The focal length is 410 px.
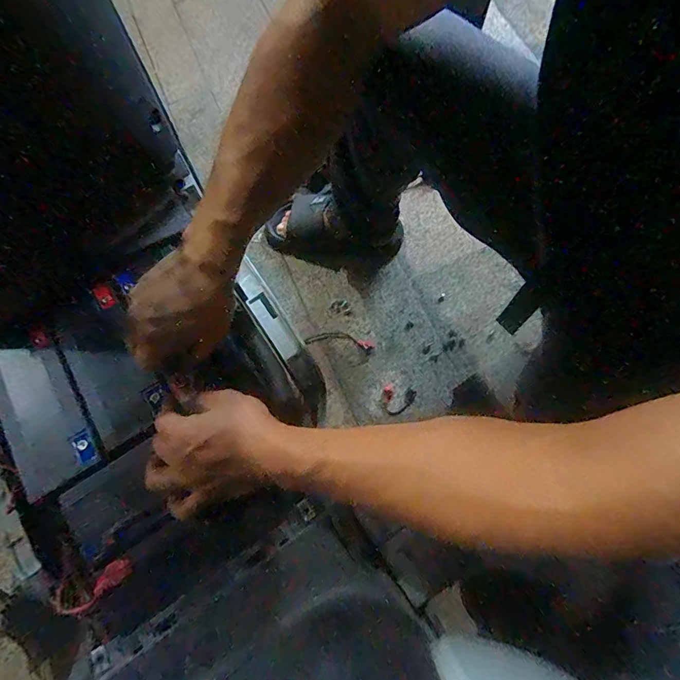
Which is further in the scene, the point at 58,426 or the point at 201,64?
the point at 201,64

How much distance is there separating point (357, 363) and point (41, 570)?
503 mm

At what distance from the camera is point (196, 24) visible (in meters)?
0.965

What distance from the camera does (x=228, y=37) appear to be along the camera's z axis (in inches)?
37.76

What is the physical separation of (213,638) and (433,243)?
0.693 m

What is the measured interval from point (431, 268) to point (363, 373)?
0.243m

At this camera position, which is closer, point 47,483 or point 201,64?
point 47,483

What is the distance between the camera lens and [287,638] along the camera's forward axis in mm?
306

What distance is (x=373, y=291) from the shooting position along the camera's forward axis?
0.770 meters

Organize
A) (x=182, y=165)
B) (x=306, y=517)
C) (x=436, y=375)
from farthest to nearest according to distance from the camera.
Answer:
(x=436, y=375) → (x=182, y=165) → (x=306, y=517)

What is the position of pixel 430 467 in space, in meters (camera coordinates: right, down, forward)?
(0.057, 0.081, 0.258)

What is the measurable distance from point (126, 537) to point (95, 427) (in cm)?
10.8

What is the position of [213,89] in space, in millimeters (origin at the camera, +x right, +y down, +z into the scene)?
(-282, -558, 906)

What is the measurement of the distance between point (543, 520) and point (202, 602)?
27.3cm

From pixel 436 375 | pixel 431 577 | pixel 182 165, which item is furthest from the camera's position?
pixel 436 375

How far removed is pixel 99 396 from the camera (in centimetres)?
40.4

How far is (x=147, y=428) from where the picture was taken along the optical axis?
0.391m

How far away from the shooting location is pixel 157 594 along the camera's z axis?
34.0 centimetres

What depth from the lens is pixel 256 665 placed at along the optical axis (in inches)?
11.70

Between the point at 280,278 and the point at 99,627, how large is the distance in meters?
0.566

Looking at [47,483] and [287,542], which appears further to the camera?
[47,483]

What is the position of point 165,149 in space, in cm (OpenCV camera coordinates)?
(-19.4, -21.2, 45.3)

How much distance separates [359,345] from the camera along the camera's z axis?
29.30 inches
